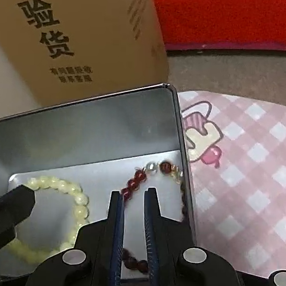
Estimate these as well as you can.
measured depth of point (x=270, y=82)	43.3 inches
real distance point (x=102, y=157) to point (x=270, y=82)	42.8 inches
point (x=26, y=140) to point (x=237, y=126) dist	5.8 inches
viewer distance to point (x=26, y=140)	7.1 inches
